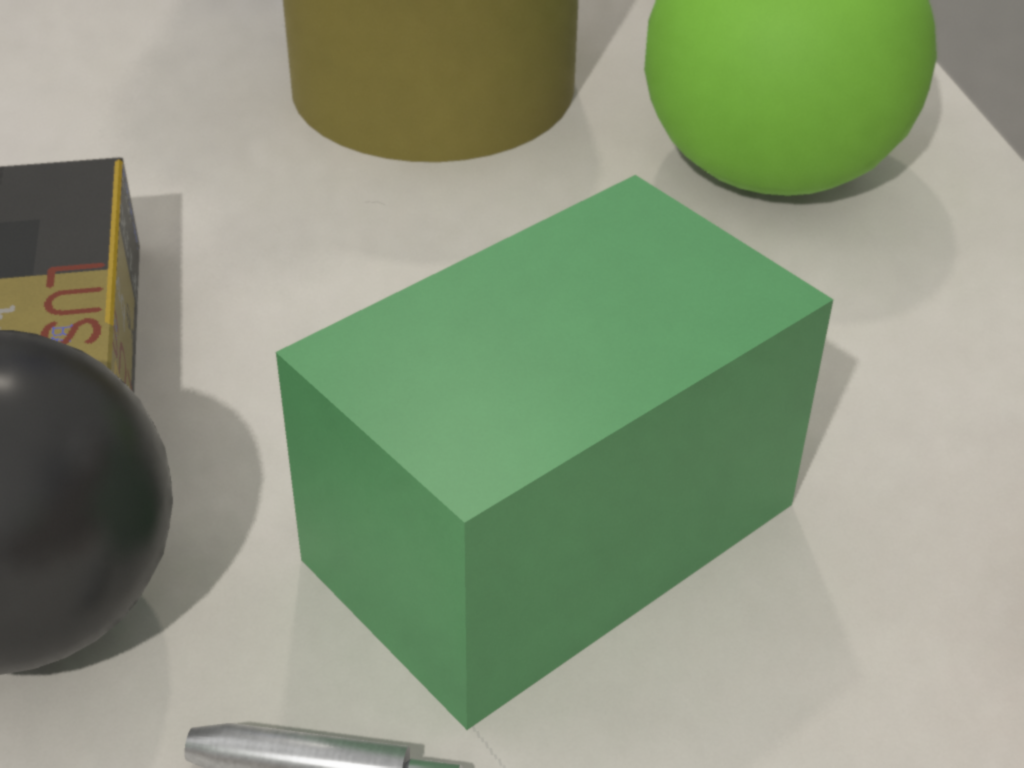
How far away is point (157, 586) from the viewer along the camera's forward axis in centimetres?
31.7

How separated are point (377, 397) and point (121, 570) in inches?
2.26

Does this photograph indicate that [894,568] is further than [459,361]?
Yes

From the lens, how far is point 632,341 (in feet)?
0.942

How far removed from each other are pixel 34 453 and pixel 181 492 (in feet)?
0.253

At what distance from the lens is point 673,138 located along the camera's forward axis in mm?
417

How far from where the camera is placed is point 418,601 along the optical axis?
28.2 cm

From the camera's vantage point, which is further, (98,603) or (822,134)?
(822,134)

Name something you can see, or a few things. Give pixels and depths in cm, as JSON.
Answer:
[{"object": "block", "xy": [548, 436], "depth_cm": 26.7}]

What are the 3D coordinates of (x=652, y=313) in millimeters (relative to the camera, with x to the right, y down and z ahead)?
(28, -14, 294)

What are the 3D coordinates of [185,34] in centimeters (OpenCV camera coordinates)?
(-10.9, -11.6, 49.4)

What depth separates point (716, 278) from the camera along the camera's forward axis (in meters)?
0.302

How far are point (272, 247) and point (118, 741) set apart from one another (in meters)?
0.160

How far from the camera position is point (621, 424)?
0.885ft

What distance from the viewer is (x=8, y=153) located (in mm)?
440

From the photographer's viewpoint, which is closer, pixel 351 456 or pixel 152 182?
pixel 351 456

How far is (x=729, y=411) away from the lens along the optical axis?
29.3 centimetres

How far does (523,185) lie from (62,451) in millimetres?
199
